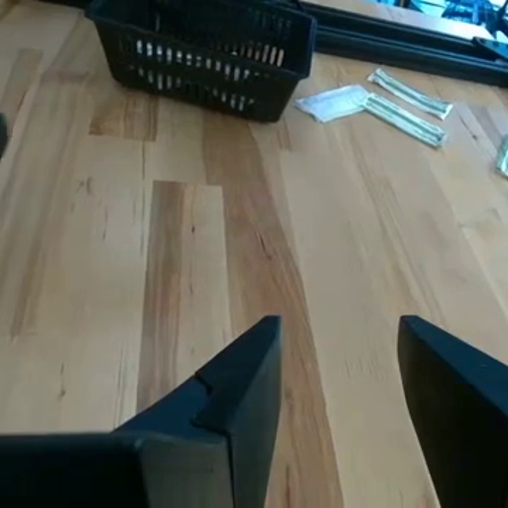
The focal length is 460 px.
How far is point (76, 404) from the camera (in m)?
0.194
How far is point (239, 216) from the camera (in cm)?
29.2
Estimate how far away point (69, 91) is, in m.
0.329
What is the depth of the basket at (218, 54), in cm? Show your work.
Physical size ≈ 15.0 cm
Opposite edges: (100, 35), (310, 70)
Size in pixels = sqrt((310 - 100)^2 + (70 - 35)^2) = 213 px
Distance = focal length * physical size / size in pixels = 460 * 15.0 / 213 = 32.4 cm
